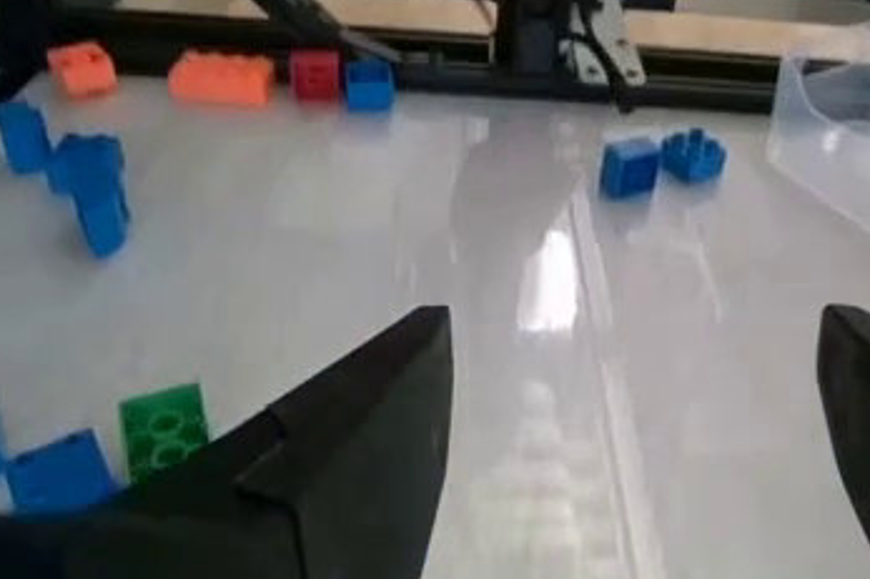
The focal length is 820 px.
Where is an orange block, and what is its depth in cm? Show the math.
Pixel: (211, 76)
Edge pixels: (171, 75), (274, 82)
Size in pixels = √((274 - 171)² + (82 - 75)²) = 103 px
Real size ≈ 6.9 cm
Distance = focal length × real size / size in pixels = 820 × 6.9 / 103 = 54.9 cm
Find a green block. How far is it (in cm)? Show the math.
Pixel: (161, 414)
Edge pixels: (126, 441), (203, 422)
Size in pixels = √((203 - 126)² + (441 - 422)²) = 79 px
Real size ≈ 3.0 cm
Distance = focal length × real size / size in pixels = 820 × 3.0 / 79 = 31.1 cm
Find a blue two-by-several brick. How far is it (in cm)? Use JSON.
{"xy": [630, 166], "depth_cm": 50.8}
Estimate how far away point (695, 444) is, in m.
0.371
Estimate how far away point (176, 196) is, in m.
0.479
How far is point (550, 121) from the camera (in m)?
0.592
